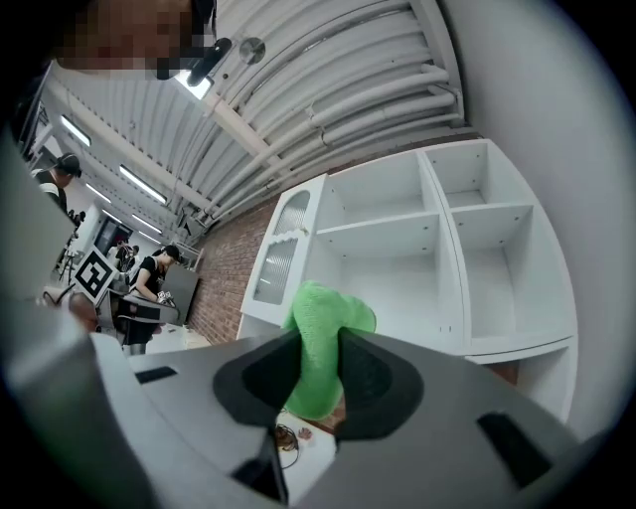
<question>Give me the range from the camera to the cloth @ (320,348).</question>
<answer>0.09 metres.</answer>
<question>What is the Euclidean distance between pixel (405,183) and the cloth @ (320,348)?</question>
<answer>0.72 metres.</answer>
<question>Check whether pixel (220,313) lies at a greater depth than pixel (277,224).</question>
<answer>Yes.</answer>
<question>is pixel (300,378) nearer to camera compared to pixel (460,264)</question>
<answer>Yes.</answer>
<question>How far is pixel (405,183) from me, looking through this camera?</question>
<answer>0.57 metres.</answer>
<question>Is pixel (398,139) less than 0.4 metres from the camera?</question>
<answer>No.</answer>
